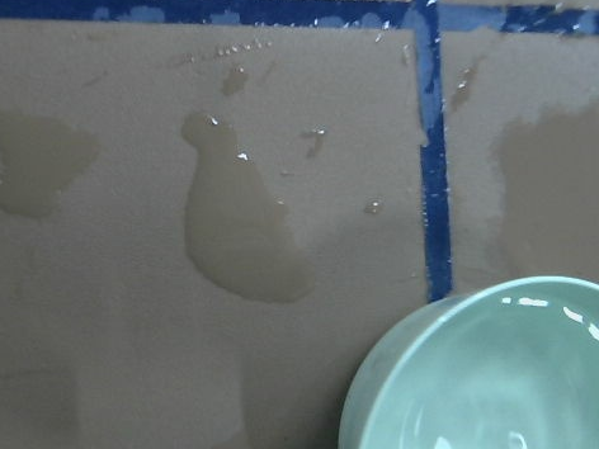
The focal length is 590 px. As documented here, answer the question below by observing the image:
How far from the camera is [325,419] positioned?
20.1 centimetres

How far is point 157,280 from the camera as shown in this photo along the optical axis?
18.6cm

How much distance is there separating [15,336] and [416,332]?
118 millimetres

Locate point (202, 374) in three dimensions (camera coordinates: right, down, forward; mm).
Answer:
(-31, 48, 190)

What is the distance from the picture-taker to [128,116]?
18.3cm

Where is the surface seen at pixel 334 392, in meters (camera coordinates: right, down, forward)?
(0.012, 0.057, 0.202)

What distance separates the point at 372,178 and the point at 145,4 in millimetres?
93

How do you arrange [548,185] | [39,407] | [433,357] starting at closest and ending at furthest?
[39,407], [433,357], [548,185]

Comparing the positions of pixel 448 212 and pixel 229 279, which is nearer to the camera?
pixel 229 279

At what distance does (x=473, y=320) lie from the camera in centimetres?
19.8

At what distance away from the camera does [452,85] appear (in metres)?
0.21

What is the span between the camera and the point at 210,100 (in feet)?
0.62

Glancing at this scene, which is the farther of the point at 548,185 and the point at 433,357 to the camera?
the point at 548,185

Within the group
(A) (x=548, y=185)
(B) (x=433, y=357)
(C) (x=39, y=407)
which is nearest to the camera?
(C) (x=39, y=407)

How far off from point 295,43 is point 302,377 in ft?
0.37

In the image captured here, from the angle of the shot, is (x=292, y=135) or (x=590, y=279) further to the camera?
(x=590, y=279)

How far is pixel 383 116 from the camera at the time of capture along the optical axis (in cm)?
20.5

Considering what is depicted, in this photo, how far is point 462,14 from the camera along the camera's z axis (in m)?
0.21

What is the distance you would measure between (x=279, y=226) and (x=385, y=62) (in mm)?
68

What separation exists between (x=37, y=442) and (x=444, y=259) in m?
0.14

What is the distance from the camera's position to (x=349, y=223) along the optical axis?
20.3 cm

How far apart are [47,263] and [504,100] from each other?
0.547 feet

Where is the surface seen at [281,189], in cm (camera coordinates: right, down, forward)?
(-0.6, -1.2, 19.6)
